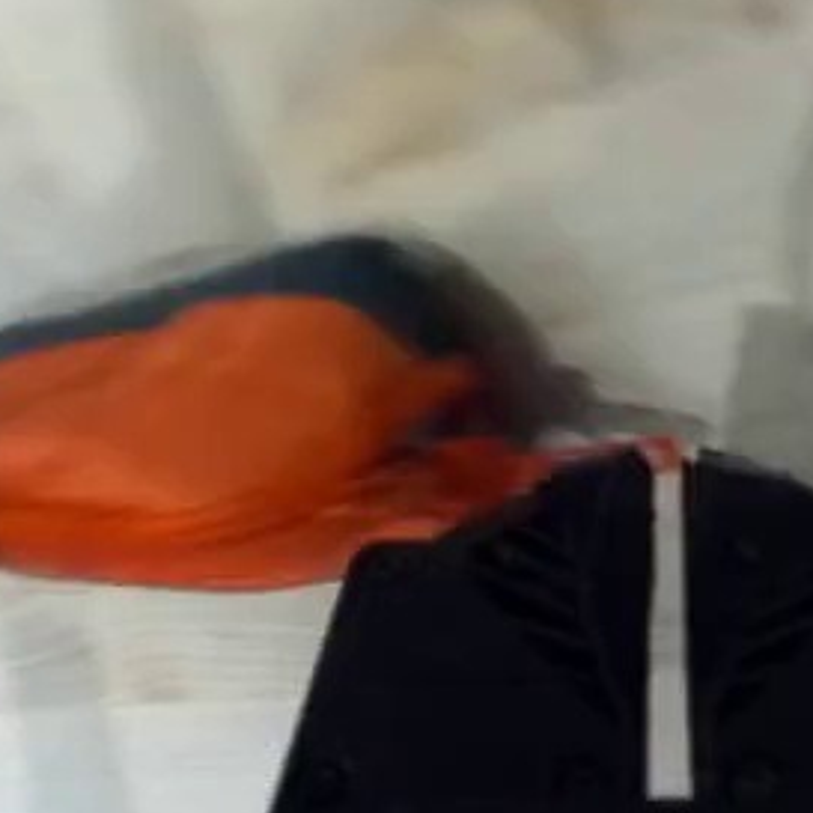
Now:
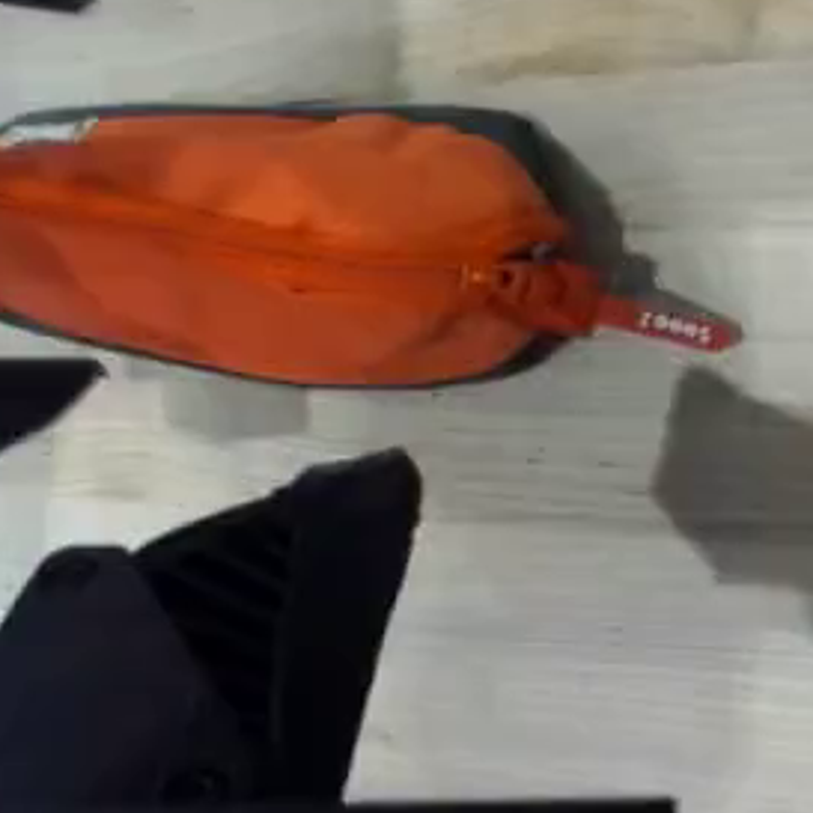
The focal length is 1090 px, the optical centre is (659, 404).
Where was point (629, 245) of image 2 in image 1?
[555, 355]
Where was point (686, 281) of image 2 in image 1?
[627, 381]
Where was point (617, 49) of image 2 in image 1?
[462, 115]
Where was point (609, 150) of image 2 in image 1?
[491, 238]
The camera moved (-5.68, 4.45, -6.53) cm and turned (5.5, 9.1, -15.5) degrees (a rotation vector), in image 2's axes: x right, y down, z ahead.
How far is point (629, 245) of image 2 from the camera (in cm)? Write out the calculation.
Same point in image 1: (555, 355)
Lens distortion: small
Corrected for the turn = (555, 355) rotated by (-5.5, -9.1, 15.5) degrees = (382, 408)
Parallax in x = 382 − 629 = -247 px
Pixels from centre = 382 − 659 = -277 px
Depth = (focal length × move right − pixels from centre × move ahead) ÷ parallax = (1090 × (-5.68) − (-277) × (-6.53)) ÷ (-247) = (-6191.2 − 1808.81) ÷ (-247) = -8000.01 ÷ (-247) = 32.4 cm
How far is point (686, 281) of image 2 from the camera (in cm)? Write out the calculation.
Same point in image 1: (627, 381)
Lens distortion: small
Corrected for the turn = (627, 381) rotated by (-5.5, -9.1, 15.5) degrees = (446, 454)
Parallax in x = 446 − 686 = -240 px
Pixels from centre = 446 − 659 = -213 px
Depth = (focal length × move right − pixels from centre × move ahead) ÷ parallax = (1090 × (-5.68) − (-213) × (-6.53)) ÷ (-240) = (-6191.2 − 1390.89) ÷ (-240) = -7582.09 ÷ (-240) = 31.6 cm
